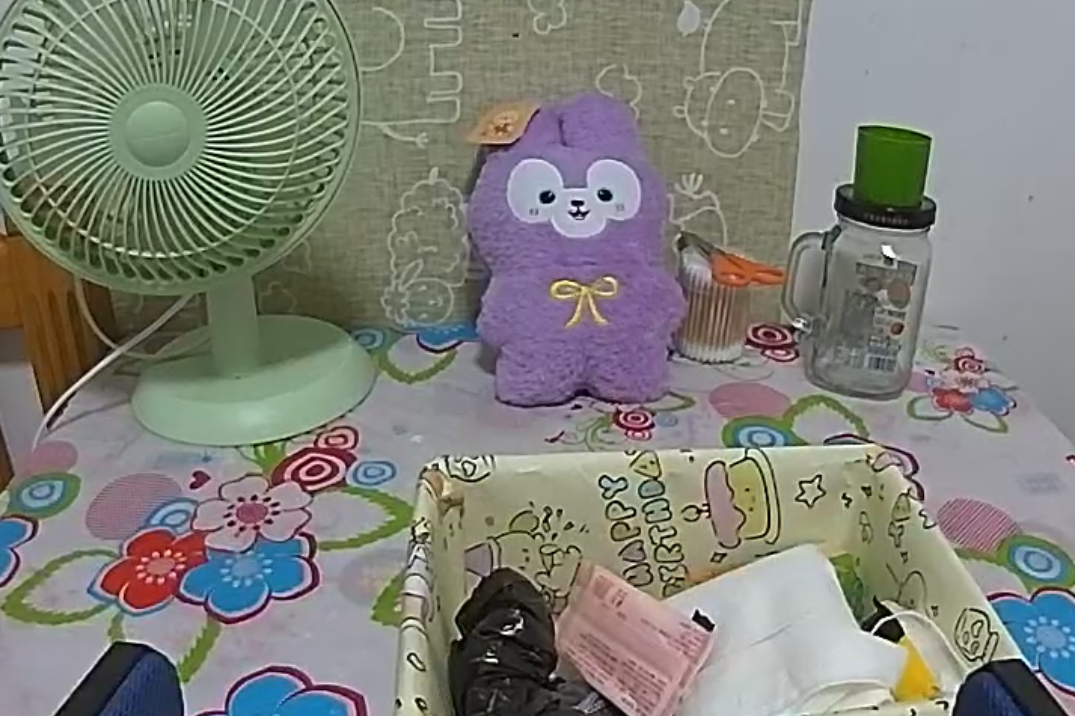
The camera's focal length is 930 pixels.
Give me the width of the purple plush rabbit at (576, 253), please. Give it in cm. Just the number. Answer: 13.5
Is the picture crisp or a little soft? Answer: A little soft
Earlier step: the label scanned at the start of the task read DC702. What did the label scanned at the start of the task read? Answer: The label read DC702.
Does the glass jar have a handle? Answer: Yes, the glass jar has a handle on its side.
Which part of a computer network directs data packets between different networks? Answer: A router
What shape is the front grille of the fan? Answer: Round
